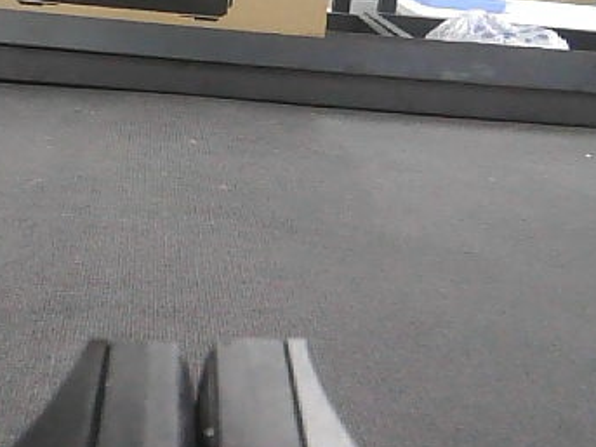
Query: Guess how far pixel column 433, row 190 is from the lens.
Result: Relative to the camera, pixel column 433, row 190 sits at a depth of 29.0 inches.
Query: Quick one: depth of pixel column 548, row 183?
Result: The camera's distance to pixel column 548, row 183 comes out to 31.2 inches.
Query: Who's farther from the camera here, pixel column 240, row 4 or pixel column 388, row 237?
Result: Of pixel column 240, row 4 and pixel column 388, row 237, the one with the larger depth is pixel column 240, row 4.
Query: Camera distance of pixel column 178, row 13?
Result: Measured from the camera, pixel column 178, row 13 is 35.4 inches away.
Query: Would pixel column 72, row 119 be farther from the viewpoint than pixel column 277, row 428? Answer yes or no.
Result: yes
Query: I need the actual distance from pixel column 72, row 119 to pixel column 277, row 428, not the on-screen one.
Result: The direct distance between pixel column 72, row 119 and pixel column 277, row 428 works out to 28.9 inches.
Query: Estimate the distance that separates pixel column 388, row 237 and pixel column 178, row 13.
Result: Pixel column 388, row 237 and pixel column 178, row 13 are 16.1 inches apart.
